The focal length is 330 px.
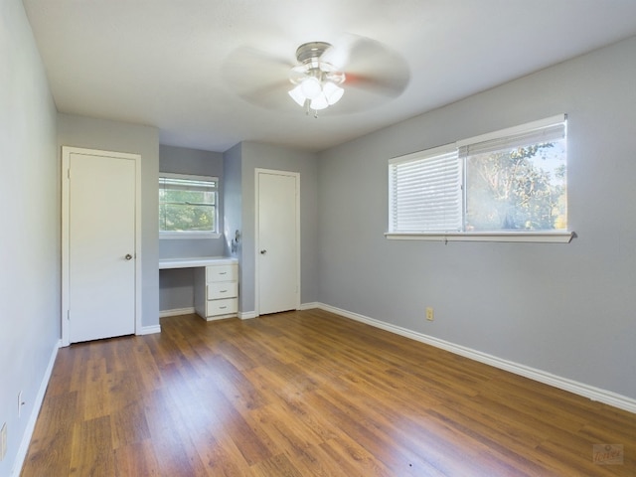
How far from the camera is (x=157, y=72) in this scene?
2.57 m

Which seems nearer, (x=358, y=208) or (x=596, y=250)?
(x=596, y=250)

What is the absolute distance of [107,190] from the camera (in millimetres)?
3637

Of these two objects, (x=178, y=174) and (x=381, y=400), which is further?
(x=178, y=174)

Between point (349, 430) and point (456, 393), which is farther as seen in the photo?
point (456, 393)

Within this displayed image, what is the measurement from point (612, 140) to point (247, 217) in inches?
147

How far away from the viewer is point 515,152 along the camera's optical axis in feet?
9.07

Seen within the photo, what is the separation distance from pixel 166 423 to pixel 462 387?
6.73 ft

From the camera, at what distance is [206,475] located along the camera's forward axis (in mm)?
1601

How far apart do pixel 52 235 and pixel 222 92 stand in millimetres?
2000

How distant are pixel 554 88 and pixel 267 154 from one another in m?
3.31

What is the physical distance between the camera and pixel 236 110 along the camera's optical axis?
133 inches

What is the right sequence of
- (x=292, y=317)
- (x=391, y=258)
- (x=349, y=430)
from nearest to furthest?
(x=349, y=430) < (x=391, y=258) < (x=292, y=317)

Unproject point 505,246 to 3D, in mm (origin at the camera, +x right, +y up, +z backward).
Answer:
(1560, -70, -2785)

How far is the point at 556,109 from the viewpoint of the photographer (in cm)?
248

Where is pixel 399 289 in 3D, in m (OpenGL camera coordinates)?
(0.93, -0.58, -3.79)

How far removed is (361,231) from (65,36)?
10.9ft

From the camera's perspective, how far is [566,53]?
7.63ft

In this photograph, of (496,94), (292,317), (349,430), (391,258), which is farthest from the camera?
(292,317)

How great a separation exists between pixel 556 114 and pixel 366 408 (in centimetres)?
252

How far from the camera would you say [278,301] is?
4.83 metres

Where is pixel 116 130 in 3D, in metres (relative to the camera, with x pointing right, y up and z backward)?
(-2.21, 1.19, -3.68)

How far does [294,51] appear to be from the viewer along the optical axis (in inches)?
89.7
